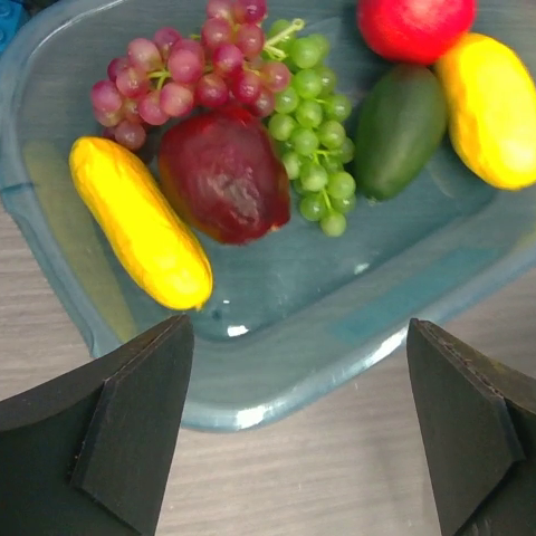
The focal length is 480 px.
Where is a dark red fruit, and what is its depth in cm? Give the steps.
Location: (222, 178)
Edge pixels: (193, 116), (251, 239)
Apparent size = √((251 − 193)² + (239 − 116)²) = 136 px
Actual size ≈ 7.9 cm
Depth = focal length × actual size ÷ apparent size = 480 × 7.9 ÷ 136 = 27.9 cm
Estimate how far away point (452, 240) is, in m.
0.381
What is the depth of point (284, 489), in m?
0.357
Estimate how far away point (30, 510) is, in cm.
6.4
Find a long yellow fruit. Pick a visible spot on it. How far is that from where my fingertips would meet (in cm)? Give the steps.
Where the fingertips would meet: at (296, 328), depth ≈ 14.9 cm
Long yellow fruit: at (154, 242), depth ≈ 29.0 cm
Ahead = object depth − fingertip depth = 29.0 − 14.9 = 14.1 cm
Right of the fingertips ≈ -8.9 cm
Down from the fingertips ≈ -3.4 cm
Total distance = √(ahead² + right² + down²) = √(14.1² + (-8.9)² + (-3.4)²) = 17.0 cm
